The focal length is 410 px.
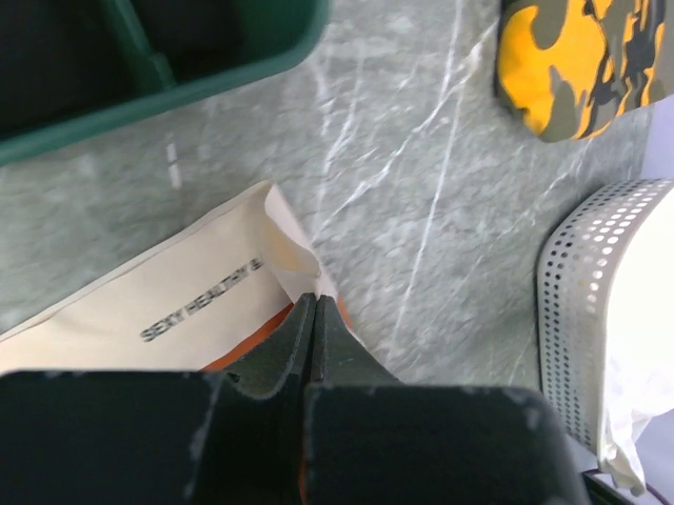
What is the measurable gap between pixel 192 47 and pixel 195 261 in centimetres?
10.9

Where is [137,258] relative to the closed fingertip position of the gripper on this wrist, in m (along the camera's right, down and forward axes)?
(-0.093, -0.016, 0.055)

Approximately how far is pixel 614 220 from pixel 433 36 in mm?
258

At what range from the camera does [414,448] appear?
0.030 meters

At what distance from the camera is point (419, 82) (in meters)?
0.282

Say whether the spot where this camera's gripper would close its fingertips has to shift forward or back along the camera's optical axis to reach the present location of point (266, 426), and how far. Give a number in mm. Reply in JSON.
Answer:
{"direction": "back", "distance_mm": 101}

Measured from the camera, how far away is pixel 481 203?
356 mm

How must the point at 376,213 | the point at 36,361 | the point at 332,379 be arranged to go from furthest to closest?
1. the point at 376,213
2. the point at 36,361
3. the point at 332,379

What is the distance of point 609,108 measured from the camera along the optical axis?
35.9cm

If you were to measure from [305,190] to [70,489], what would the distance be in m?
0.229

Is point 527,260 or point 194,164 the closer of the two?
point 194,164

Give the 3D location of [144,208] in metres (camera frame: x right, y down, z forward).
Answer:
(-0.093, -0.023, 0.201)

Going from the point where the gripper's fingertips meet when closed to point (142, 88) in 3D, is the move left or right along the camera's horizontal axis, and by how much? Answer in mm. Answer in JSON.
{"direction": "left", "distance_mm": 60}

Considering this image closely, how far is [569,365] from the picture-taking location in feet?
1.460

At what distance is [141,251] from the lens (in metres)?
0.205

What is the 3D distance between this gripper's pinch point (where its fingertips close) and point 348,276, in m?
0.140

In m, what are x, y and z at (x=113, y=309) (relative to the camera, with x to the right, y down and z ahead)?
(-0.111, 0.027, 0.204)

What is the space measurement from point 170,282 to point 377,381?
0.558 feet

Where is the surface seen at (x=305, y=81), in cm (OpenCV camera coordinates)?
(-1.7, -9.9, 23.3)

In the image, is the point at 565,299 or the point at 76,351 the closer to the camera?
the point at 76,351

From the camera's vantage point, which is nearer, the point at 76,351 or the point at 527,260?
the point at 76,351

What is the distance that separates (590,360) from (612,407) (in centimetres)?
6.4

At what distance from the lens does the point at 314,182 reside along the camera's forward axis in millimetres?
253

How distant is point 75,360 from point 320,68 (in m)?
0.201

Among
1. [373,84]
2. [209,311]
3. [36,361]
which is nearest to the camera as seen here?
[36,361]

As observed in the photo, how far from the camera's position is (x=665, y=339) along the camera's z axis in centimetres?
47.1

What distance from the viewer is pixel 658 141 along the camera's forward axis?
1.808ft
